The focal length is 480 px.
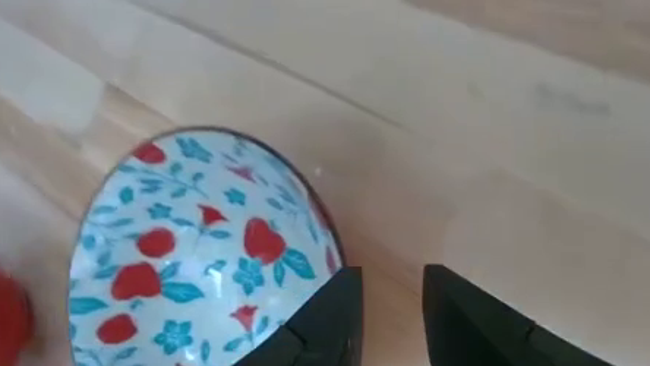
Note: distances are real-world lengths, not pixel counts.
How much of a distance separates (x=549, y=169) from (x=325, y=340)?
119mm

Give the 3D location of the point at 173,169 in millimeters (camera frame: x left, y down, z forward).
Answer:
(54, -5, 174)

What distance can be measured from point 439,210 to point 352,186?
37mm

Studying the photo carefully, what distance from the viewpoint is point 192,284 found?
19.6cm

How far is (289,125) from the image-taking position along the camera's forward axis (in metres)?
0.209

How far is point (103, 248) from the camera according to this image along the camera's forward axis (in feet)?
0.607

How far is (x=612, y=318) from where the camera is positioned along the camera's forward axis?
0.466 ft

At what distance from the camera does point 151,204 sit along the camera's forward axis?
0.599 feet

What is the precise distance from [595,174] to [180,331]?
16.5 cm

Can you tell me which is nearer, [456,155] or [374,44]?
[456,155]

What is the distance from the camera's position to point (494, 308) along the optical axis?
0.079 metres

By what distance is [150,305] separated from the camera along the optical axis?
19.1cm

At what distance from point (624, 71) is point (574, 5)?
0.028m

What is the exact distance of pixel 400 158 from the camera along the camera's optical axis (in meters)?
0.182

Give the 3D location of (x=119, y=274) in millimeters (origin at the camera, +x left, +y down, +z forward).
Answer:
(80, 36, 188)

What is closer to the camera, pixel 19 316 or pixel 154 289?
pixel 154 289

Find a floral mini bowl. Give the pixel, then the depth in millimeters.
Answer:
(198,255), 195 millimeters

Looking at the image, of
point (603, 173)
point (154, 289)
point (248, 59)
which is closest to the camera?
point (603, 173)
